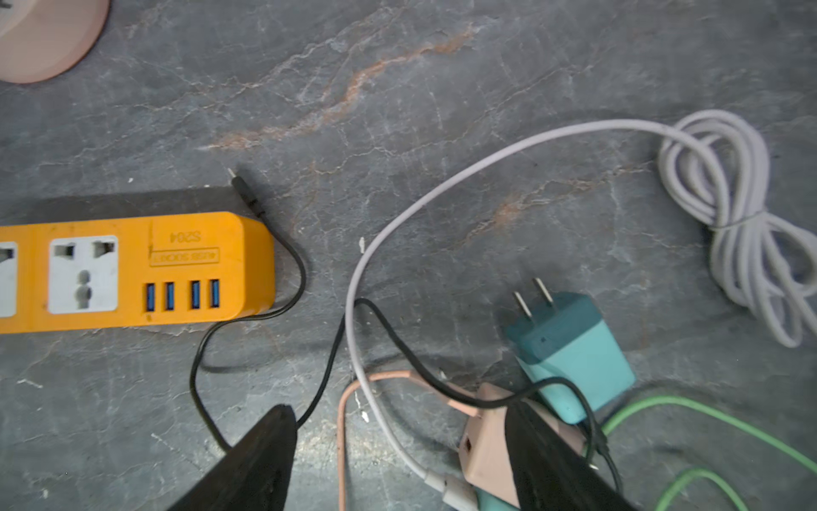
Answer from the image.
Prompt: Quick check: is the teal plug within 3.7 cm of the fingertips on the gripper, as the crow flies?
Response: no

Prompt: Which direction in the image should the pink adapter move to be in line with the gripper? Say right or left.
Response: left

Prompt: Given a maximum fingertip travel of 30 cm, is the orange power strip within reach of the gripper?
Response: yes

